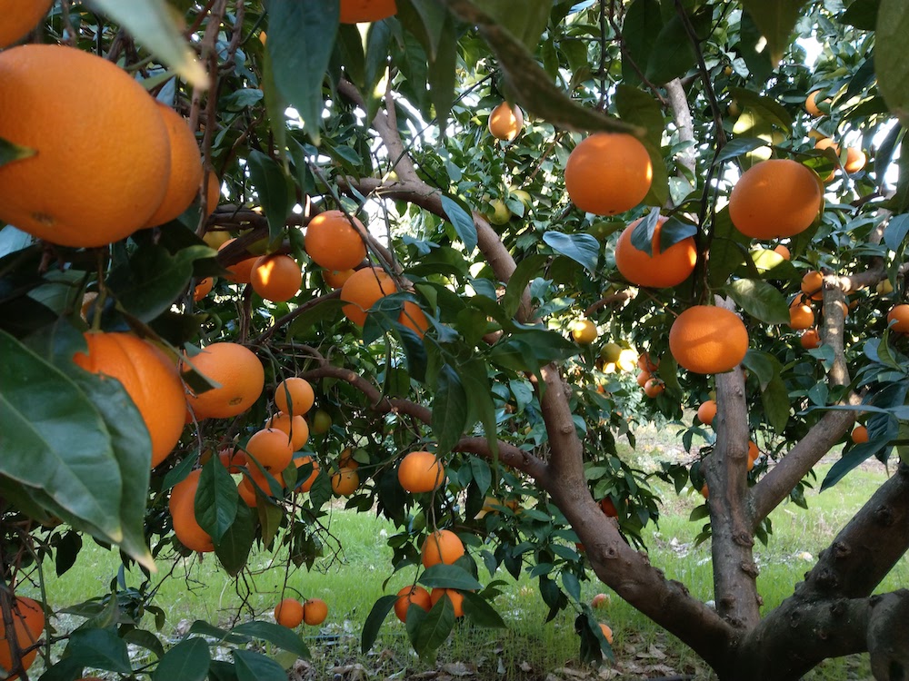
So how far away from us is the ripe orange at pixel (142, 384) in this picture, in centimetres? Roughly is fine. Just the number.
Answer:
53
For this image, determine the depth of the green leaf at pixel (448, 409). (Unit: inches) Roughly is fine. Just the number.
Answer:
31
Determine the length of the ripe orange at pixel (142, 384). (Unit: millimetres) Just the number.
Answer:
81
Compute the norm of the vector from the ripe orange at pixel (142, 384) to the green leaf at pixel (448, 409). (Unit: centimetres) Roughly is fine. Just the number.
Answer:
32
